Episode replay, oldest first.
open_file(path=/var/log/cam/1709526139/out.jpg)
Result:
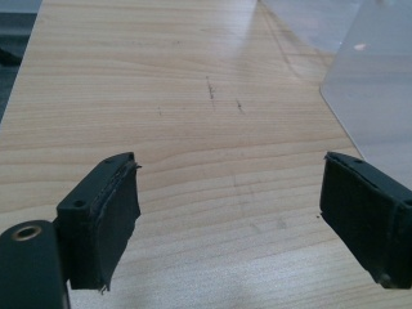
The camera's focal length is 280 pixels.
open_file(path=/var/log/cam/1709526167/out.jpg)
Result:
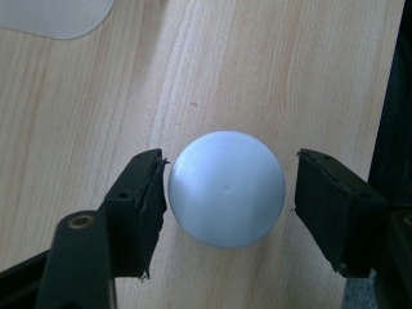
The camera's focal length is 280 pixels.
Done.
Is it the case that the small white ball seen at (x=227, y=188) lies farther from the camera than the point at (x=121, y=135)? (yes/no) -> no
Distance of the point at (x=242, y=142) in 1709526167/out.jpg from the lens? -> I'd estimate 97 mm.
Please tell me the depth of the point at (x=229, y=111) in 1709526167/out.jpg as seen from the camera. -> 150 mm, roughly.
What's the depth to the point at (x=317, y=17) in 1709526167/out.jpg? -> That's 151 mm.
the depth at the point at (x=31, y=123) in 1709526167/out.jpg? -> That's 153 mm.
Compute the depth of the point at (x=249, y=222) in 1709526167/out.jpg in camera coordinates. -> Somewhere near 95 mm.
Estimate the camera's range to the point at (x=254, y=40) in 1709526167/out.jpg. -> Approximately 151 mm.
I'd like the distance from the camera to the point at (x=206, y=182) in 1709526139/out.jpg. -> Somewhere near 176 mm.
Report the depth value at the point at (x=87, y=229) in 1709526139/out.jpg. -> It's about 66 mm away.
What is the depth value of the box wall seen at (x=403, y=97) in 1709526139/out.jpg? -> About 176 mm from the camera.
